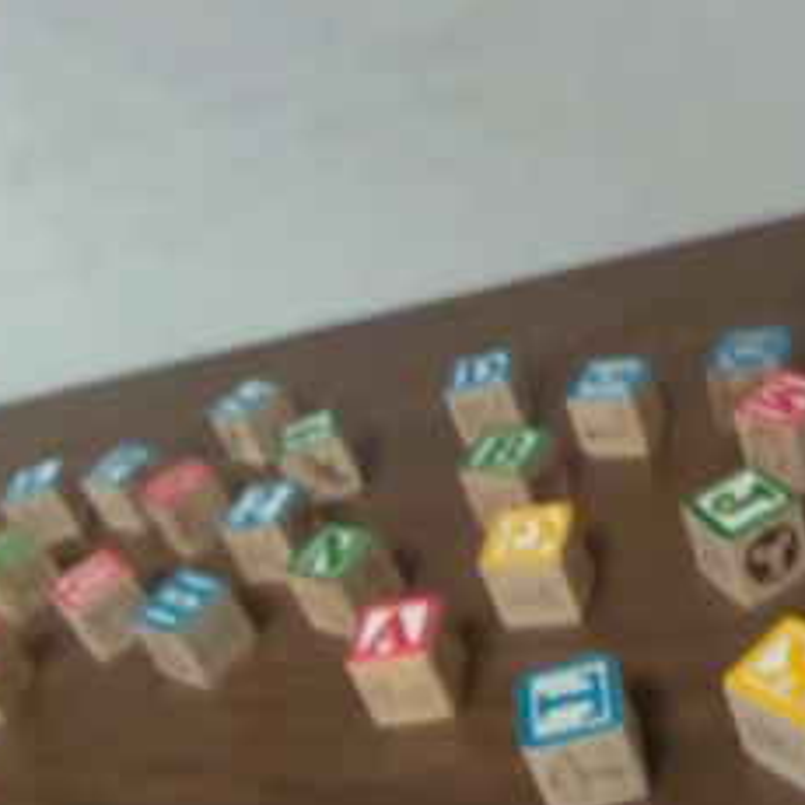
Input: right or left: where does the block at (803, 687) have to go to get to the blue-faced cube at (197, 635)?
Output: Left.
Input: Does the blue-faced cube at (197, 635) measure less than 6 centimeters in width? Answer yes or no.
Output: Yes.
